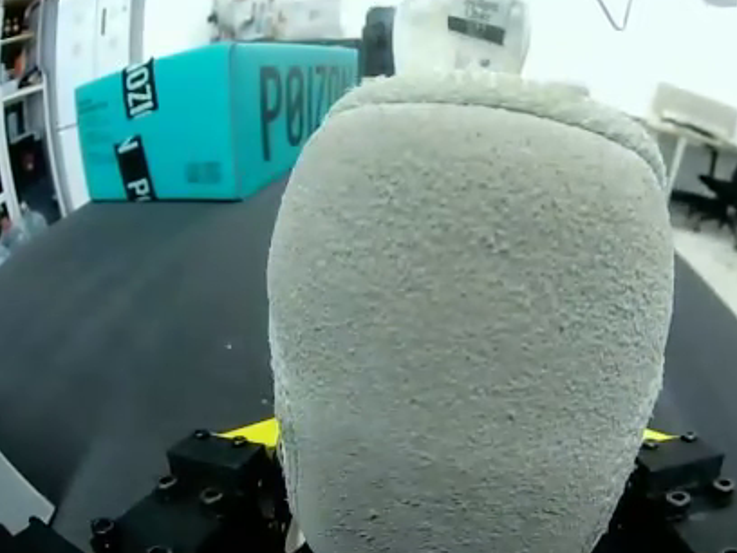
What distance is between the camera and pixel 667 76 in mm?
2196

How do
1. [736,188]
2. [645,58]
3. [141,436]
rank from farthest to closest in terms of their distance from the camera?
1. [645,58]
2. [736,188]
3. [141,436]

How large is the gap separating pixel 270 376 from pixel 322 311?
12.2 centimetres

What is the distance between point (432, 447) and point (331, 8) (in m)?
2.998

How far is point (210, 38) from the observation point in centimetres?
283.5

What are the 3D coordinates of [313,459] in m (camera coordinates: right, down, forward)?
(-0.011, 0.032, 0.062)

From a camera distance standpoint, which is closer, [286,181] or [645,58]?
[286,181]

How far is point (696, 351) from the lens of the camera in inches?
6.09

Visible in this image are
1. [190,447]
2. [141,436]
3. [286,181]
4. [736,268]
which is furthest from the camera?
[736,268]

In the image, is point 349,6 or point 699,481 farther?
point 349,6

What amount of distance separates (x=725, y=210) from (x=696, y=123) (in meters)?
0.896

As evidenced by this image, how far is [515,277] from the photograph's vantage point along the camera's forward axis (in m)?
0.050

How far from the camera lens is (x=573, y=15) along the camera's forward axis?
2168 mm

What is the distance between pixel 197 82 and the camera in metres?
0.310

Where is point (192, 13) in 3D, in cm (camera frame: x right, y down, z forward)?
(-184.7, -242.7, 273.2)

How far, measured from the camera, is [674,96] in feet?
7.450

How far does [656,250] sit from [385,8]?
2.892m

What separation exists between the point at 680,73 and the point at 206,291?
3.786 metres

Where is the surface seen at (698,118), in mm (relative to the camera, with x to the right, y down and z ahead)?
(2922, -1503, 2290)

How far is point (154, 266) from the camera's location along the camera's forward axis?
0.261 metres

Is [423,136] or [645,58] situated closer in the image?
[423,136]

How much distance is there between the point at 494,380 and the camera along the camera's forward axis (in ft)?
0.171

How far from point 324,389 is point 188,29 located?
403.1 cm
